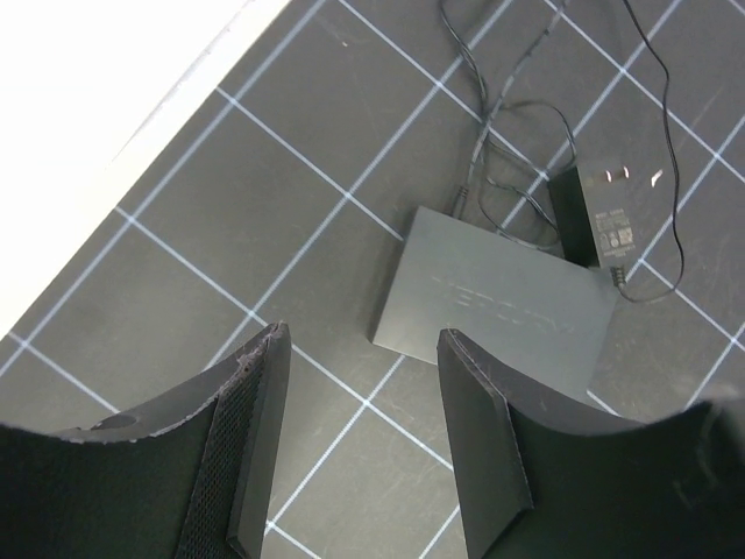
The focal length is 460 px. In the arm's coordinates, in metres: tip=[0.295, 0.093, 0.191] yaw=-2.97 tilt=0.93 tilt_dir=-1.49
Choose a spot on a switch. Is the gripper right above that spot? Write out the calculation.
Switch: at (495, 305)
Going straight down, the gripper lands at: (335, 320)
Offset right in the picture ≈ 0.111 m
Offset up in the picture ≈ 0.010 m
Picture right, in the arm's axes = (cos(yaw), sin(yaw)) = (cos(-2.97), sin(-2.97)) = (-0.985, -0.171)
Picture up, in the arm's axes = (-sin(yaw), cos(yaw)) = (0.171, -0.985)
Move = offset right × picture right + offset up × picture up = 0.111 × (-0.985, -0.171) + 0.010 × (0.171, -0.985) = (-0.108, -0.029) m
Target = tip + move = (0.295, 0.093) + (-0.108, -0.029) = (0.187, 0.064) m
Distance to move = √((-0.108)² + (-0.029)²) = 0.112 m
Lined up (within 0.02 m)? 0.112 ≥ 0.02, so no
